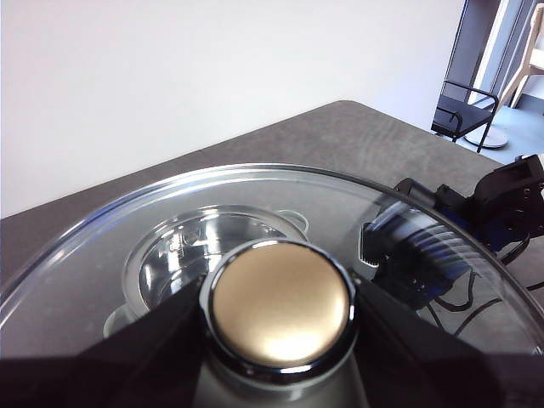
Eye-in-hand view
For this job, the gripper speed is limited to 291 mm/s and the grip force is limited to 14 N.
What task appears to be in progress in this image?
A clear lid is being held by its knob above a table with a metal pot on it.
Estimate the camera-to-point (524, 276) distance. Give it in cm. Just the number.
66.1
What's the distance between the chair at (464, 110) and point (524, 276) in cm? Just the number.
166.4
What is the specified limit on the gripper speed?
291 mm/s
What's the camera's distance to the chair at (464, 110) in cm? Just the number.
208.8
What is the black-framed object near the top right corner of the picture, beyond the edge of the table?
A chair with an armrest
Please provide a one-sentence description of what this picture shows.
A close view of a transparent lid with a brown knob, through which a shiny metal pot is visible on a dark tabletop, with a black and blue device and cables to the right and chairs in the background.
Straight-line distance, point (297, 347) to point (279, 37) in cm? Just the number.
100.8
